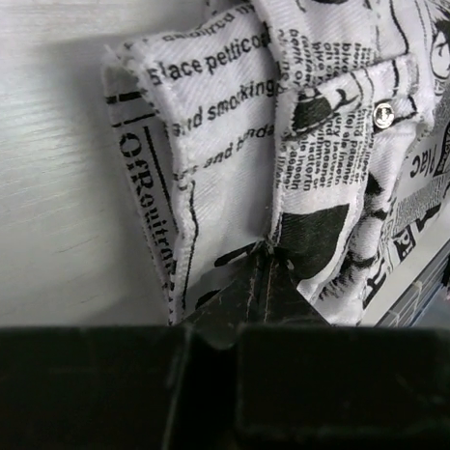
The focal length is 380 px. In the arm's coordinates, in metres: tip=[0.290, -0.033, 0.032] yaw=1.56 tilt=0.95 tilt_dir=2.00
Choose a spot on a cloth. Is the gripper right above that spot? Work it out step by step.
Cloth: at (327, 112)
Where the gripper would land: (241, 251)
Offset right in the picture ≈ 0.001 m
Offset up in the picture ≈ 0.063 m
Picture right, in the arm's axes = (cos(yaw), sin(yaw)) = (cos(1.56), sin(1.56)) = (0.011, 1.000)
Picture up, in the arm's axes = (-sin(yaw), cos(yaw)) = (-1.000, 0.011)
Move = offset right × picture right + offset up × picture up = 0.001 × (0.011, 1.000) + 0.063 × (-1.000, 0.011) = (-0.063, 0.002) m
Target = tip + move = (0.290, -0.033) + (-0.063, 0.002) = (0.227, -0.031) m
Length of the move = √((-0.063)² + 0.002²) = 0.063 m
Lined up (within 0.02 m)? 0.063 ≥ 0.02, so no
